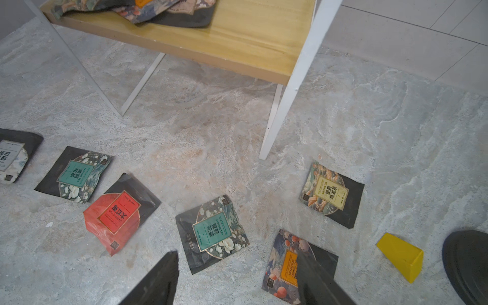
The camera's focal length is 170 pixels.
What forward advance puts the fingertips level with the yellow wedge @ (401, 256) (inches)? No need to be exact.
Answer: 4
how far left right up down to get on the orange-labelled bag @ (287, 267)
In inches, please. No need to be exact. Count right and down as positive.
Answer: [3, 6]
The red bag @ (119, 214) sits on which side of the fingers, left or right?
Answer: left
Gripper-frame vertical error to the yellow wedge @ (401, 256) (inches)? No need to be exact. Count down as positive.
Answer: 5
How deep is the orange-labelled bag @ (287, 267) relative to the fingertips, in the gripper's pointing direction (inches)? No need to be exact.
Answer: 4
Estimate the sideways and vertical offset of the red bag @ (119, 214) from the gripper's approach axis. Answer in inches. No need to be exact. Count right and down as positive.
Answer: [-7, 4]
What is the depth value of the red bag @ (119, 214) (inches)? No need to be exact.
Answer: 10
